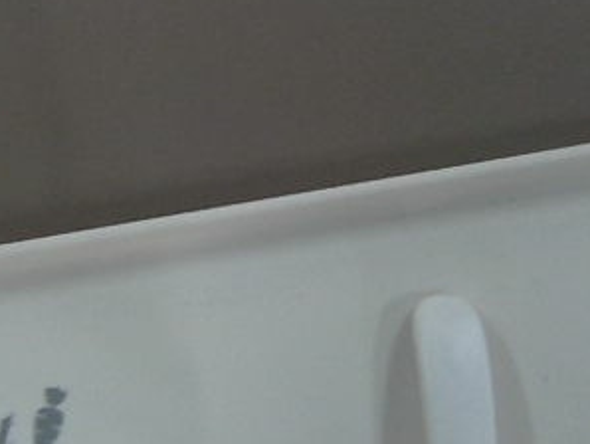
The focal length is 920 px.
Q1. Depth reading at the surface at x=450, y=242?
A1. I'd say 10in.

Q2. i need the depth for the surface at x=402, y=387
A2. I'd say 9in.

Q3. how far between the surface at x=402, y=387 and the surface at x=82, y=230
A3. Just about 4in.

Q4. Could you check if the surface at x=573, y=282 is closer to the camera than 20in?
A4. yes

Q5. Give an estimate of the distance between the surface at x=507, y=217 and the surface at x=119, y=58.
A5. Around 4in.

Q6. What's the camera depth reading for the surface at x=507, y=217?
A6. Roughly 10in.

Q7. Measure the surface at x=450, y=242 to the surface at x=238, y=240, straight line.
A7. Somewhere around 2in.

